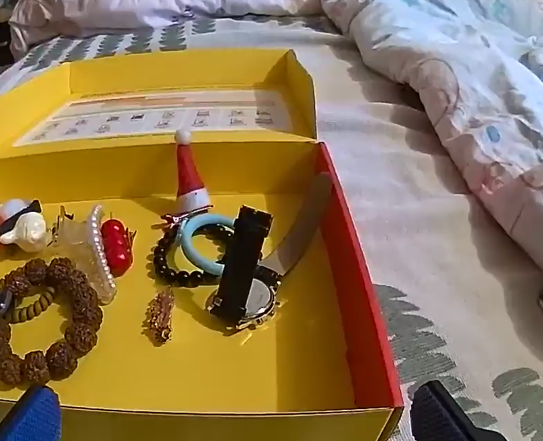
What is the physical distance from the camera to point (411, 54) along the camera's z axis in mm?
536

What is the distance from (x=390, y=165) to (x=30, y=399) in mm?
411

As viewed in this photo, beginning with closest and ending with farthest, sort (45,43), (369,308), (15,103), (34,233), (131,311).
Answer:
(369,308) → (131,311) → (34,233) → (15,103) → (45,43)

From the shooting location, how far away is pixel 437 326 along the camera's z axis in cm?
28.1

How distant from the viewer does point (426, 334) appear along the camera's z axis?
0.898 feet

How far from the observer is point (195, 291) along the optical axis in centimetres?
28.7

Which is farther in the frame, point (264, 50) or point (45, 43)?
point (45, 43)

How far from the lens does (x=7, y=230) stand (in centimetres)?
30.5

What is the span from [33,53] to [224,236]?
76.6 centimetres

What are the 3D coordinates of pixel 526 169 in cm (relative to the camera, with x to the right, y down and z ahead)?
(24.8, -5.5, 36.4)

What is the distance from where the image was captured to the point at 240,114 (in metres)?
0.436

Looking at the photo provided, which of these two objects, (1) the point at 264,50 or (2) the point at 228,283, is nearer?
(2) the point at 228,283

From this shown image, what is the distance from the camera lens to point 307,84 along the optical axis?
0.402 metres

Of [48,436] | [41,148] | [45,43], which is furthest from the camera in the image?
[45,43]

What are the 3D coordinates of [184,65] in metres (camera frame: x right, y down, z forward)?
(-0.118, -0.221, 0.572)

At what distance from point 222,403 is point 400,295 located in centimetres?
15.4

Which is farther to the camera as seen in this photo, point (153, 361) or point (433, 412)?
point (153, 361)

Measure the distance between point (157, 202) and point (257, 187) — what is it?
0.302ft

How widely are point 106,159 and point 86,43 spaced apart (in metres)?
0.557

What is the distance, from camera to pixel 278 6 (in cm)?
88.3

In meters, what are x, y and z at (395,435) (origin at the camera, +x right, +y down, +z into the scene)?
(0.072, 0.118, 0.211)

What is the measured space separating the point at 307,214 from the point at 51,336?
20.3cm

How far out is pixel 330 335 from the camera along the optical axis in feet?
0.861
